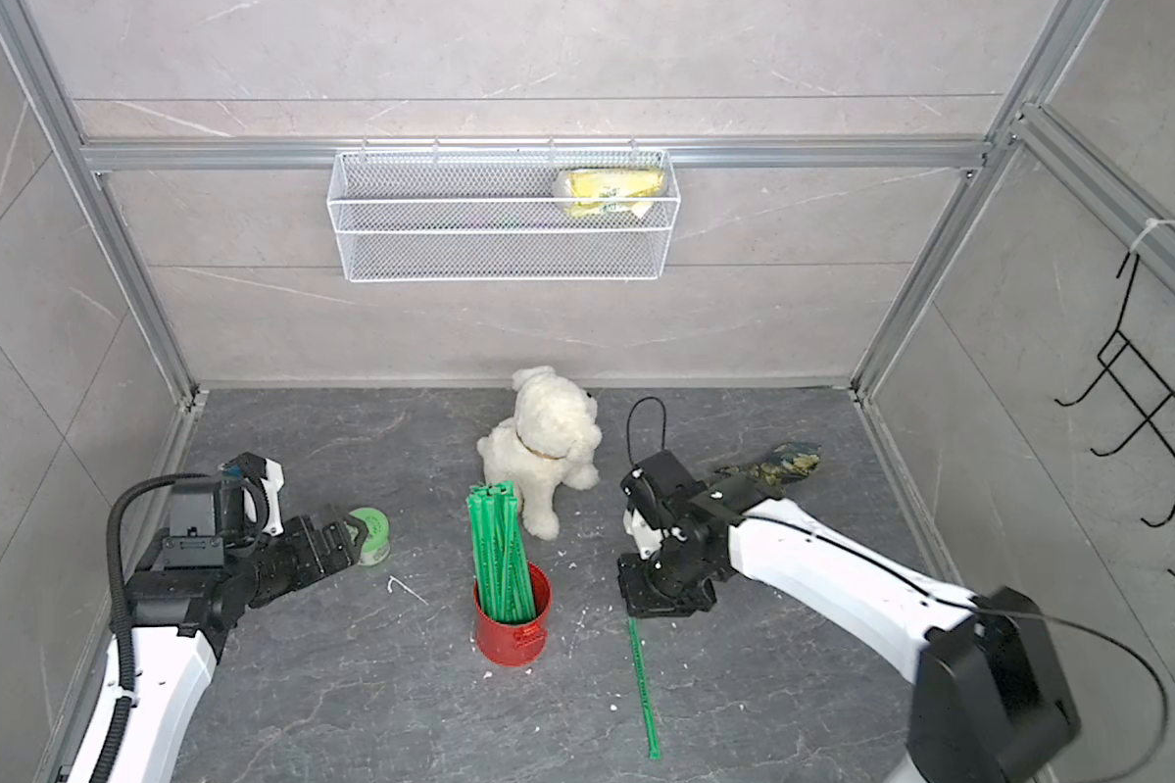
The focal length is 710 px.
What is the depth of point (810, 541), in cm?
57.0
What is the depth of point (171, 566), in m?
0.59
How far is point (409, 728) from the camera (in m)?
0.87
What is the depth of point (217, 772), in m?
0.84
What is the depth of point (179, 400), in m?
1.27
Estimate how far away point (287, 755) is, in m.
0.85
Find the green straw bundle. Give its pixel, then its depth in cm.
(507, 587), 86.3 cm
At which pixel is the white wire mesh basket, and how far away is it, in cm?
(600, 215), 90.9 cm
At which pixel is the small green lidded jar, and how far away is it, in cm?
(376, 539), 99.1 cm
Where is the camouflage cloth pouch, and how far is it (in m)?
(789, 463), 1.073 m
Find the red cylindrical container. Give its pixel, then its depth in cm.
(511, 644), 85.3 cm
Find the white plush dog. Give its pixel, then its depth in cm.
(549, 444), 94.5 cm
